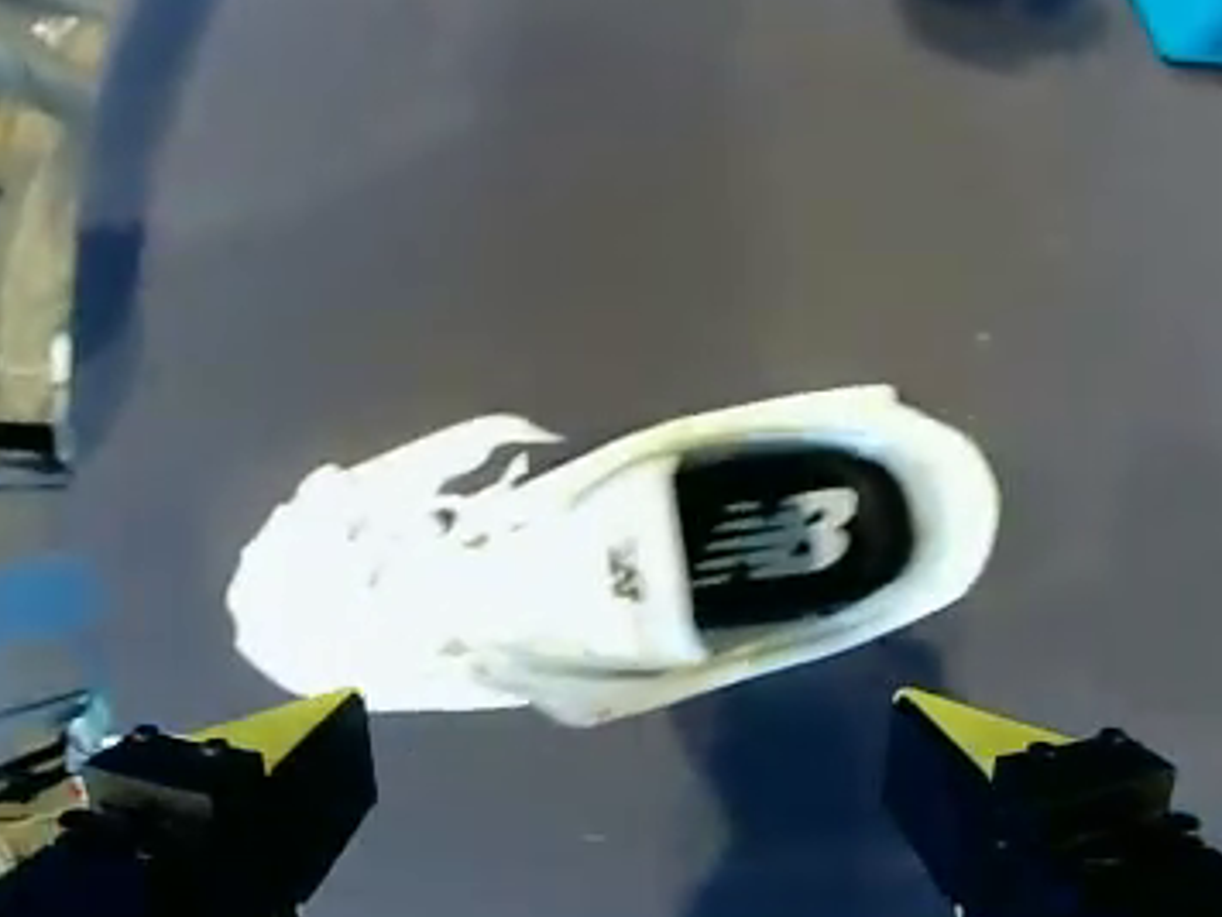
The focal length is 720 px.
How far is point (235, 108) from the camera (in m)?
0.338
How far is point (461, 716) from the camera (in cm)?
30.1
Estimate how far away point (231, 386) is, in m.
0.327
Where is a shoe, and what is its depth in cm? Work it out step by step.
Location: (489, 564)
Opposite edges: (604, 445), (625, 713)
Size in the image = √((625 - 604)² + (713 - 445)²) = 269 px
Actual size ≈ 7.4 cm
Depth = focal length × actual size / size in the image = 720 × 7.4 / 269 = 19.8 cm
